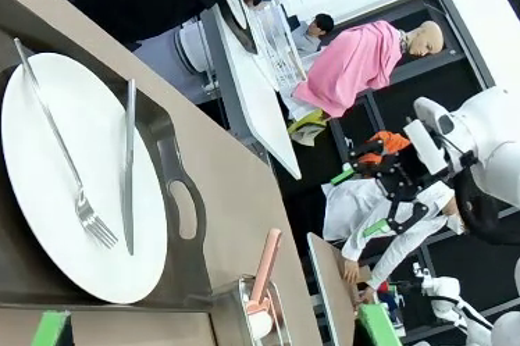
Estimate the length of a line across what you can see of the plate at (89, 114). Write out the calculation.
Real span ~ 24.7 cm
Opposite edges: (30, 58), (137, 300)
Span in the image = sqrt((137 - 30)**2 + (300 - 58)**2) = 265 px
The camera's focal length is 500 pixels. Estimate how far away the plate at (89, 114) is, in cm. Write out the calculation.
Depth = focal length * real span / span in the image = 500 * 24.7 / 265 = 46.6 cm
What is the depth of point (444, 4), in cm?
409.6
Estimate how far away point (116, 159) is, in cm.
54.2
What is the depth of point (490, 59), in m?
3.846
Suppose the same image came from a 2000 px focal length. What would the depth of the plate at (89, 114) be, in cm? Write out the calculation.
Depth = focal length * real span / span in the image = 2000 * 24.7 / 265 = 186.4 cm
